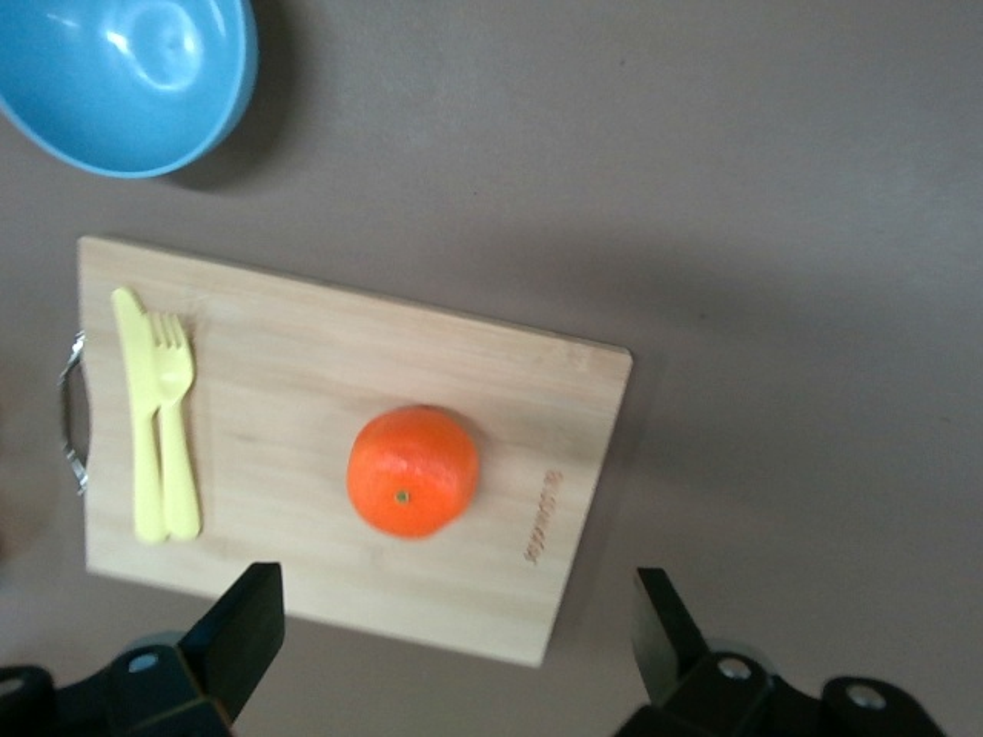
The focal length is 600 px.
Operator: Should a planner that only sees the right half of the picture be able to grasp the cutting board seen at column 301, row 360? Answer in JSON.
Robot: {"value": "no"}
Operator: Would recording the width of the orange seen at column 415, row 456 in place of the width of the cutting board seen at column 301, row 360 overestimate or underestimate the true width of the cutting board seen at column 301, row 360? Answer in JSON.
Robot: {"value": "underestimate"}
